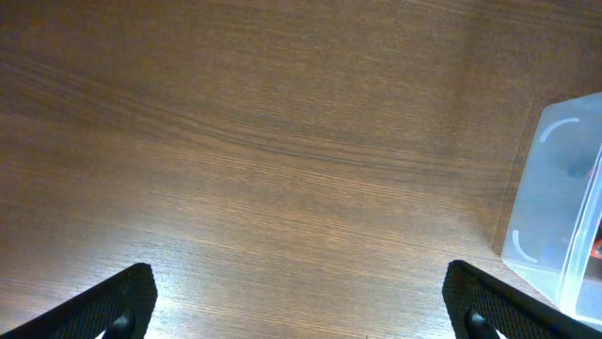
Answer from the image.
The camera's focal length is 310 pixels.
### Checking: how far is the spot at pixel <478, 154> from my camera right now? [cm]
Estimated at 30.0 cm.

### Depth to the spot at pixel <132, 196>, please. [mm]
Depth: 327 mm.

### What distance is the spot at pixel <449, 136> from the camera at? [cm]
Around 30.1 cm.

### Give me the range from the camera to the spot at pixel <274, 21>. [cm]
The camera is 30.2 cm from the spot at pixel <274, 21>.

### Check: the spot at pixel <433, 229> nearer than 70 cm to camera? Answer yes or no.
yes

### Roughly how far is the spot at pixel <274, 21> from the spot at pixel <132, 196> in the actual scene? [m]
I get 0.236 m.

